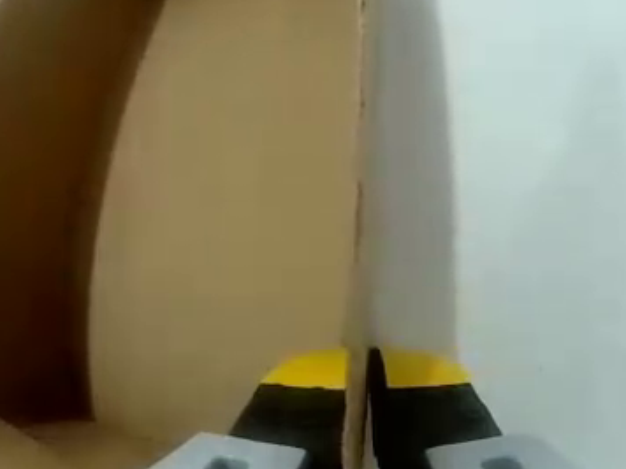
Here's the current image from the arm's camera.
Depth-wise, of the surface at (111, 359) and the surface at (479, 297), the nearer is the surface at (479, 297).
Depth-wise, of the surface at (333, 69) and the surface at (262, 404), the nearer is the surface at (262, 404).
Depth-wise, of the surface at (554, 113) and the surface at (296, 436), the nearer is the surface at (296, 436).
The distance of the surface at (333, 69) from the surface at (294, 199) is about 0.061 m.
